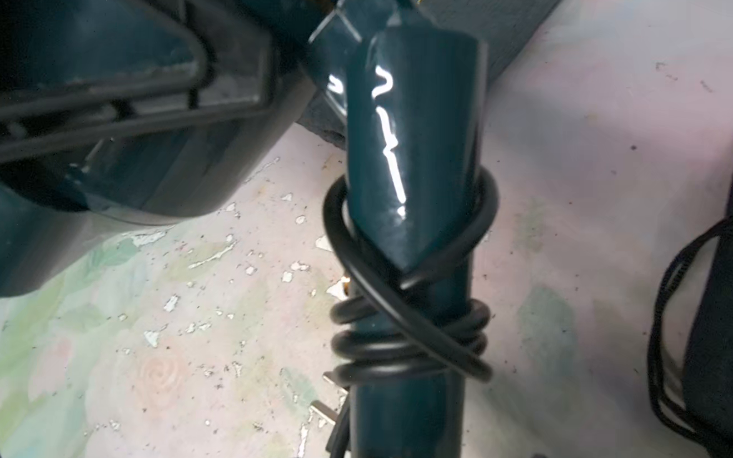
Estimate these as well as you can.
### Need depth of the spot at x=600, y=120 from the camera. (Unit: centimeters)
It's 23.6 cm away.

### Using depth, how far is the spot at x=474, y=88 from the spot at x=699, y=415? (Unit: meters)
0.130 m or so.

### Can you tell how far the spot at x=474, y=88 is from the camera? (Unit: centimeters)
About 7.5 cm.

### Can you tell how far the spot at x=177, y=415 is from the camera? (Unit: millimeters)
About 251 mm.

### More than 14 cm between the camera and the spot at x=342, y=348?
No

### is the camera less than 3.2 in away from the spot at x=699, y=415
No

